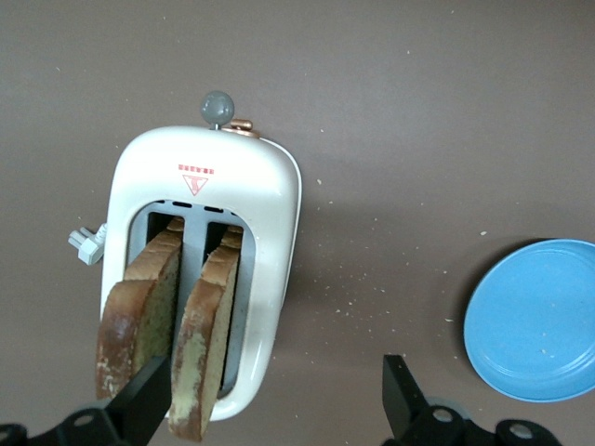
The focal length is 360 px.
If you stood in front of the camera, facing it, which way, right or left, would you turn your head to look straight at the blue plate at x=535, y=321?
left
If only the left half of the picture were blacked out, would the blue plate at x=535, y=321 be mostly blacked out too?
no
